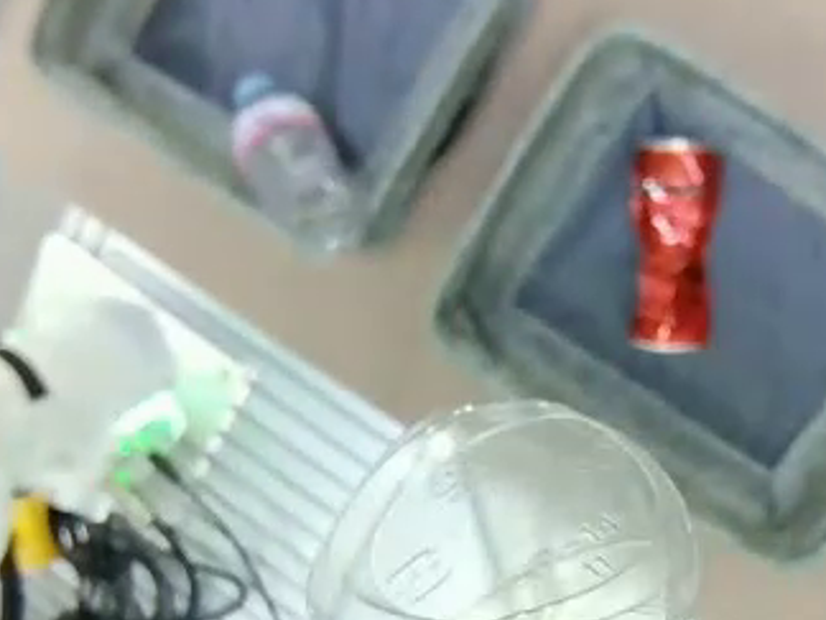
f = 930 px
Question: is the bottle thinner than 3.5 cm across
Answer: No.

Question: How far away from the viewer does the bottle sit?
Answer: Around 51 cm.

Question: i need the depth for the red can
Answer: Around 51 cm.

